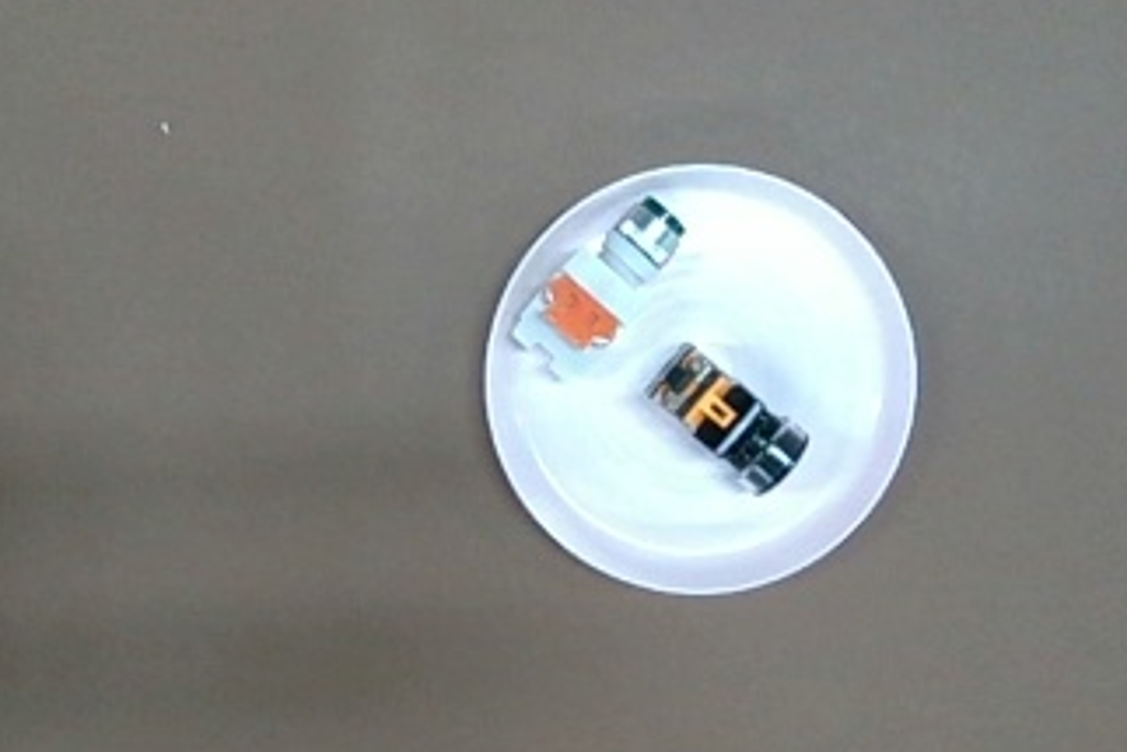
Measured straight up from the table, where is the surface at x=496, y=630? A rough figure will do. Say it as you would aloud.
Zero centimetres.

